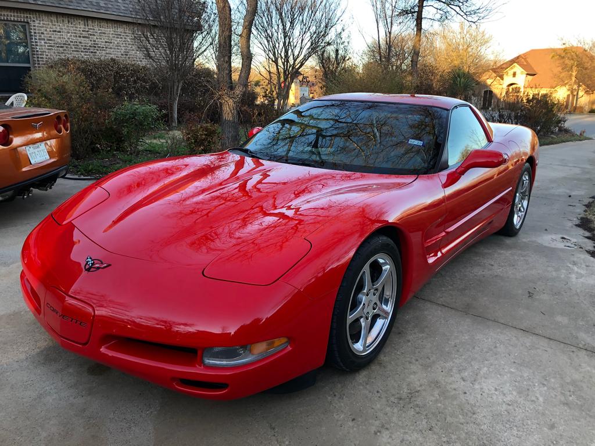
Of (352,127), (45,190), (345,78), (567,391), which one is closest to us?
(567,391)

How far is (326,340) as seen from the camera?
6.34ft

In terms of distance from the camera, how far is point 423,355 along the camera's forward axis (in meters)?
2.46

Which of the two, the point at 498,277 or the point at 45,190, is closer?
the point at 498,277

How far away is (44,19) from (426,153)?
1401 centimetres

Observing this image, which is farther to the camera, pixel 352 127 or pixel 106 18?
pixel 106 18

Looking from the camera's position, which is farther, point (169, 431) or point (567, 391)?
point (567, 391)

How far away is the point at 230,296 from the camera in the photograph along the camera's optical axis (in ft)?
5.54

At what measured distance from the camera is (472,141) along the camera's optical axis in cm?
360

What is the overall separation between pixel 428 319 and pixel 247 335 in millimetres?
1589

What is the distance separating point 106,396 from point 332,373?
1071 millimetres

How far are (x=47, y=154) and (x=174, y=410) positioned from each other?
334 centimetres

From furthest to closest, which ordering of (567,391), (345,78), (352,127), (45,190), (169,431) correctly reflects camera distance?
(345,78) → (45,190) → (352,127) → (567,391) → (169,431)

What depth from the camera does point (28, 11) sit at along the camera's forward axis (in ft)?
41.8

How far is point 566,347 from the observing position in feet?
8.55

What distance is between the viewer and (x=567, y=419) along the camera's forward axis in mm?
2025

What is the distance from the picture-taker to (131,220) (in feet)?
7.14

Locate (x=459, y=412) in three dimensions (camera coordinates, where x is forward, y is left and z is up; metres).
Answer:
(2.04, -0.73, -0.85)

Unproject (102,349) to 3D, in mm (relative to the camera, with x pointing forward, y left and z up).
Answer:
(1743, 753, -488)

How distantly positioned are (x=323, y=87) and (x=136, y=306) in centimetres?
1731

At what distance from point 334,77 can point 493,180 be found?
12547 millimetres

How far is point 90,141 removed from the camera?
6926 mm

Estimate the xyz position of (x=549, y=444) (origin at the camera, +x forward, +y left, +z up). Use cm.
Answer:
(187, -105, -92)
